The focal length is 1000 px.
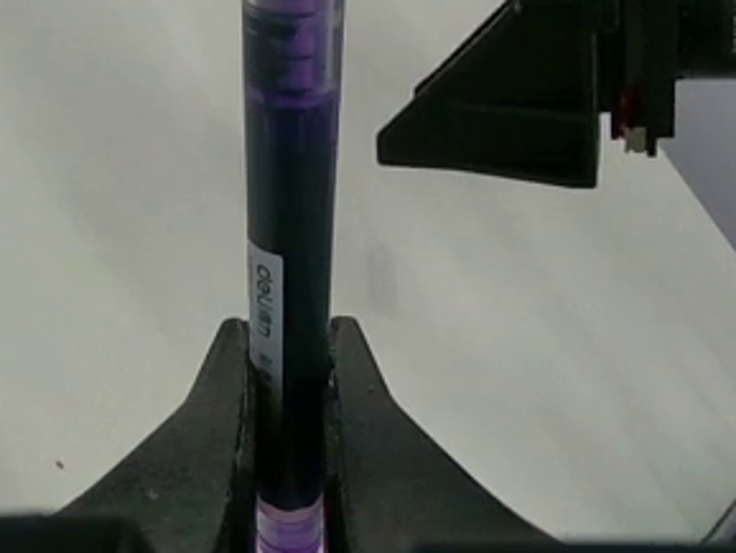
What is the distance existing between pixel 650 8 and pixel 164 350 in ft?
0.78

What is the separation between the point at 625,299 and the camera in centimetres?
65.6

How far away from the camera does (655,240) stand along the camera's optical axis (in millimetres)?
713

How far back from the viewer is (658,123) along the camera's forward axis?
0.33 metres

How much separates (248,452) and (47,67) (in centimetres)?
39.1

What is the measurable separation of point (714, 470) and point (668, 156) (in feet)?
1.05

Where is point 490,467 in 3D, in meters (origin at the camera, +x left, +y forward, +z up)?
(-0.060, 0.511, -0.095)

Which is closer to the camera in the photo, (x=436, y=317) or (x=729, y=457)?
(x=436, y=317)

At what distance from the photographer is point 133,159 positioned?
462 mm

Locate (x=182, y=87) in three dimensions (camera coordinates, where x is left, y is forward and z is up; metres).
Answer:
(0.095, 0.502, 0.097)

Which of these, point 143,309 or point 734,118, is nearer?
point 143,309

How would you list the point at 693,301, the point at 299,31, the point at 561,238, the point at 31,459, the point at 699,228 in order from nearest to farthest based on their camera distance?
the point at 299,31 → the point at 31,459 → the point at 561,238 → the point at 693,301 → the point at 699,228

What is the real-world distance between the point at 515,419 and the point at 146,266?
21.7cm

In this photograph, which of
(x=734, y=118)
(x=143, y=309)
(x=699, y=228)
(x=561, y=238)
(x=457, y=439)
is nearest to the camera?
(x=143, y=309)

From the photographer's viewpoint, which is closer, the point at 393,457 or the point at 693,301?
the point at 393,457

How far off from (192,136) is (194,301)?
0.307 feet

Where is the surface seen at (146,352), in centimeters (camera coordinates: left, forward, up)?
(9.4, 41.9, -3.2)

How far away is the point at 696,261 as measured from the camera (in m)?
0.73

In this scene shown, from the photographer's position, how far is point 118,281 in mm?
426

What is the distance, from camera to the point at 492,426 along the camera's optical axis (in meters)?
0.53

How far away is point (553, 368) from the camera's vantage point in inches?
22.79

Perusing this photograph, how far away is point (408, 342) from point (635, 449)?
163 millimetres

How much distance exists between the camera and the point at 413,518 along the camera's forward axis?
0.08 metres
